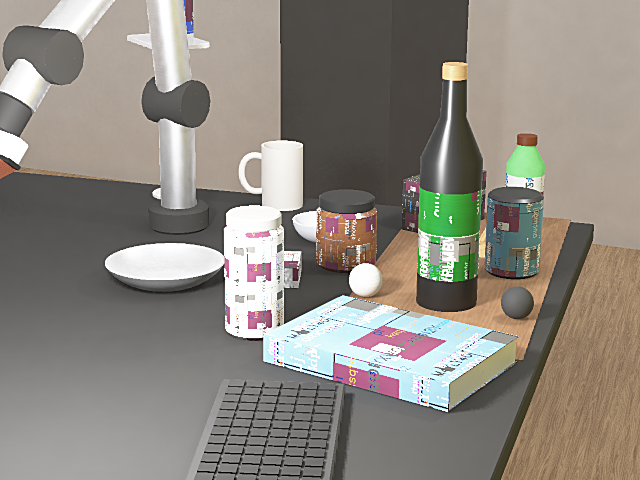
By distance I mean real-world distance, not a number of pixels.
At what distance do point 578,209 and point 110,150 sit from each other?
6.289 ft

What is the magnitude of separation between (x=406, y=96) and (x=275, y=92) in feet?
6.53

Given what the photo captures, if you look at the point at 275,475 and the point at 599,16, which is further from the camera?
the point at 599,16

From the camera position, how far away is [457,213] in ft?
5.11

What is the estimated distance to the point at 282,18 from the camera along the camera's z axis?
276.3 centimetres

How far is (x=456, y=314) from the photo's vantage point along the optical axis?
1.59 metres

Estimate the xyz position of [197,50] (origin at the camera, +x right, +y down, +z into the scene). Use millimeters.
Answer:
(-467, -722, 4924)

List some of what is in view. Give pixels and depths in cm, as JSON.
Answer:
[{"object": "can", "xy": [513, 232], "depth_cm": 169.4}, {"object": "mug", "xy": [278, 174], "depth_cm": 201.6}]

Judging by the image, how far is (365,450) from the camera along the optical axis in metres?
1.23

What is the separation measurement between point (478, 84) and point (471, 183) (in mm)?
2988

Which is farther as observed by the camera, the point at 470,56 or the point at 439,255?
the point at 470,56

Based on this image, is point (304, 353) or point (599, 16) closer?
point (304, 353)

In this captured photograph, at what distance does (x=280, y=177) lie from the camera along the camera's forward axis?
79.40 inches

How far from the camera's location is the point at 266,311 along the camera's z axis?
1490 mm

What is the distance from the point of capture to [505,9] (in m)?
4.37

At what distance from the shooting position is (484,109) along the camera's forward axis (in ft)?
14.75

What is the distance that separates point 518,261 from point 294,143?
1.636ft

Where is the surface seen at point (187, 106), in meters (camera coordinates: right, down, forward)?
(-0.190, -0.191, 1.854)
